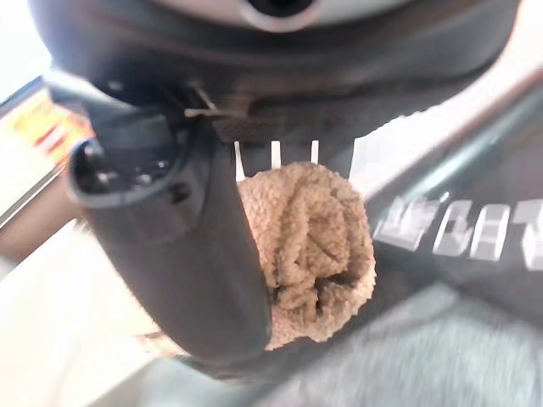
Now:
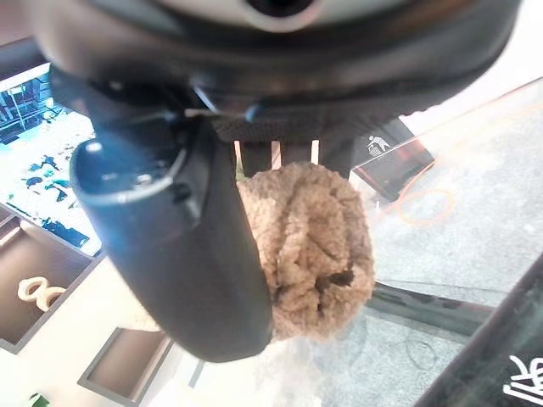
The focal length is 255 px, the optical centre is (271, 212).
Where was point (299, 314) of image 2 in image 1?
moved
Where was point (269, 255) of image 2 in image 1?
moved
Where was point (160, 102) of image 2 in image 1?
on the gripper
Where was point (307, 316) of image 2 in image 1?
moved
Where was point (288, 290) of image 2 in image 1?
moved
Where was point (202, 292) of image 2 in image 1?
on the gripper
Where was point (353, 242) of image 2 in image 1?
moved
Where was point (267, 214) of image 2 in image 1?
moved
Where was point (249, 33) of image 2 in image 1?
on the gripper
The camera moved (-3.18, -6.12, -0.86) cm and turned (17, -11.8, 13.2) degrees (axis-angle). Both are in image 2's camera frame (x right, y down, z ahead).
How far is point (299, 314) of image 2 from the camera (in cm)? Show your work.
Same point in image 1: it moved, so can't triangulate
Depth: about 8.4 cm
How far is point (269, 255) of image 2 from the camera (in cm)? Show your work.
Same point in image 1: it moved, so can't triangulate
Depth: about 8.3 cm
